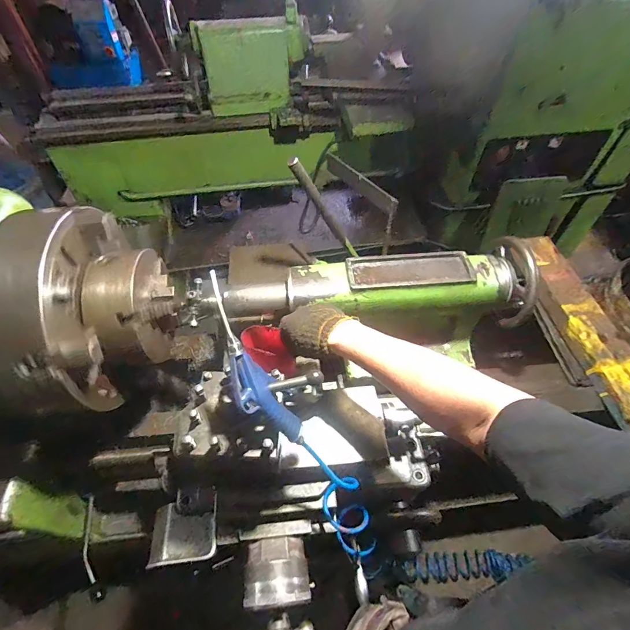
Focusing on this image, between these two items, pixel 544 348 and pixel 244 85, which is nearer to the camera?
pixel 544 348

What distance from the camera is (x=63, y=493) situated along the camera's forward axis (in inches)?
35.72

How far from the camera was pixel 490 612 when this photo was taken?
0.329 meters

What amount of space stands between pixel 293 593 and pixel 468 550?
3.412 ft

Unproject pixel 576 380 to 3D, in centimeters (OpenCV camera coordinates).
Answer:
(66.5, 16.5, 92.0)

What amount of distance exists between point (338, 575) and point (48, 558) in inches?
38.69

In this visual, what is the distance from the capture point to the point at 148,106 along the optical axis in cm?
159.7

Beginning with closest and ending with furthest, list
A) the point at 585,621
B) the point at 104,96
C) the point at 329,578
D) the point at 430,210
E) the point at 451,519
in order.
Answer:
the point at 585,621 → the point at 329,578 → the point at 451,519 → the point at 104,96 → the point at 430,210

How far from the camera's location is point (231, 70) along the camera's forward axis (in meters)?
1.383

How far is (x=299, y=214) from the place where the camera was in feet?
5.971

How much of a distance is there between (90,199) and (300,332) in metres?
1.551

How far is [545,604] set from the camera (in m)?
0.272

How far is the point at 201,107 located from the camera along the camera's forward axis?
1.482 m

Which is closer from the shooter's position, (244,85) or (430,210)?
(244,85)

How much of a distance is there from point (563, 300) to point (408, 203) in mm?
1249

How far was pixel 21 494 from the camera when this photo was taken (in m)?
0.764

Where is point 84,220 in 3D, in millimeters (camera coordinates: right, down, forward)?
(-412, -168, 645)

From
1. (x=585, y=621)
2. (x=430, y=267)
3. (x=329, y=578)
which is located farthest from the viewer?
(x=329, y=578)

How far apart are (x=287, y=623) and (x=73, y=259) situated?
70.1 cm

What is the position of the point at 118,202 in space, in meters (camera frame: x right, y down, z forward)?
(-0.921, -0.528, 1.698)

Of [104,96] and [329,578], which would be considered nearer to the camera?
[329,578]

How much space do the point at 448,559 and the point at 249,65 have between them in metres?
1.988

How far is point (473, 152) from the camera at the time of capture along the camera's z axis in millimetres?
1617
